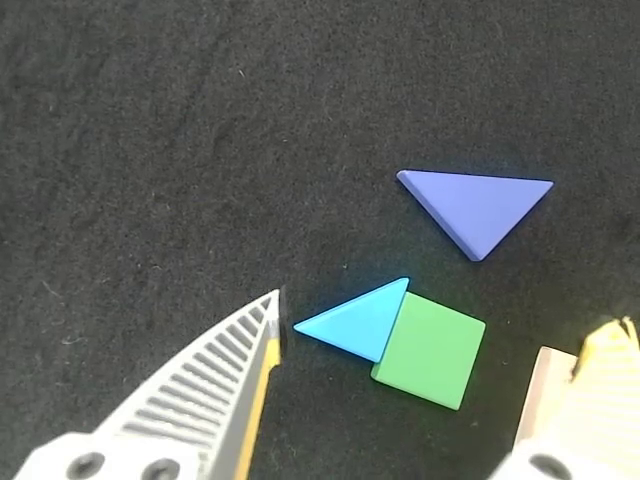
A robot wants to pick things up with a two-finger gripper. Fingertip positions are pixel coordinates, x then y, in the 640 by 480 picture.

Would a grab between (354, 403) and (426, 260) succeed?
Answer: Yes

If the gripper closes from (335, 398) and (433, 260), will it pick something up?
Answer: Yes

